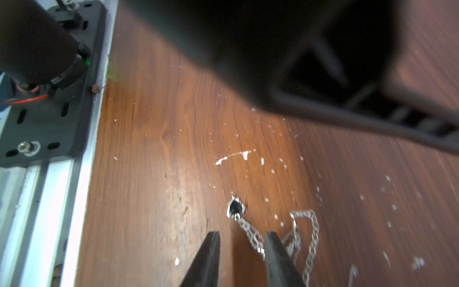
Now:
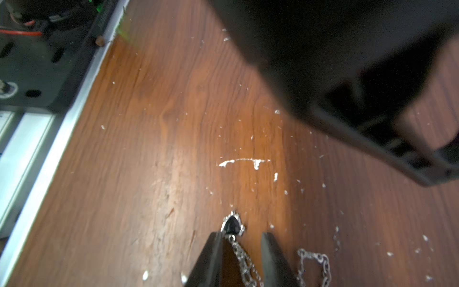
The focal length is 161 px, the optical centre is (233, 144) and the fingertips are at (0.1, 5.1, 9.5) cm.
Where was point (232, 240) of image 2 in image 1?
[238, 218]
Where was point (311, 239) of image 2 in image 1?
[299, 201]
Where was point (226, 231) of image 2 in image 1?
[232, 212]
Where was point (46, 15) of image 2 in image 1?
[48, 79]
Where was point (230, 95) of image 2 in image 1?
[212, 106]
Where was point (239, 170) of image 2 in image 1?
[232, 164]
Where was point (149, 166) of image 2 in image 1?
[160, 179]
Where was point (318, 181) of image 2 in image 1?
[297, 155]
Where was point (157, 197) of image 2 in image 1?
[172, 201]
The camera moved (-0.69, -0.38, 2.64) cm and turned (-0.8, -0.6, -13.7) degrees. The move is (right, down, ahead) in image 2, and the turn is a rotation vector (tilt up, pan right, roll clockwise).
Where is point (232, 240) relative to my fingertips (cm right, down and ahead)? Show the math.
In image 1: (238, 218)
Lens distortion: small
With the camera's turn undone = (238, 218) rotated by (0.8, 0.6, 13.7) degrees = (222, 215)
Parallax in y = 215 - 240 = -25 px
Pixels from centre = 215 - 144 = 71 px
Depth = (focal length × move down - pixels from centre × move ahead) / parallax = (161 × (-0.38) - 71 × 2.64) / (-25) = (-61.18 - 187.44) / (-25) = -248.62 / (-25) = 9.9 cm
Right of the camera ≈ -0.1 cm
Down from the camera ≈ 5.5 cm
Offset = (right, down, depth) - fingertips = (-0.1, 5.5, 9.9) - (0.1, 5.1, 9.5) = (-0.2, 0.4, 0.4) cm
Is that point where the fingertips would close? yes
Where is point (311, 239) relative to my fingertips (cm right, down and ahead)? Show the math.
In image 1: (299, 201)
Lens distortion: small
With the camera's turn undone = (299, 201) rotated by (0.8, 0.6, 13.7) degrees = (285, 213)
Parallax in x = 285 - 311 = -26 px
Pixels from centre = 285 - 233 = 52 px
Depth = (focal length × move right - pixels from centre × move ahead) / parallax = (161 × (-0.69) - 52 × 2.64) / (-26) = (-111.09 - 137.28) / (-26) = -248.37 / (-26) = 9.6 cm
Right of the camera ≈ 4.6 cm
Down from the camera ≈ 5.2 cm
Offset = (right, down, depth) - fingertips = (4.6, 5.2, 9.6) - (0.1, 5.1, 9.5) = (4.5, 0.1, 0.1) cm
Is that point where the fingertips would close? maybe
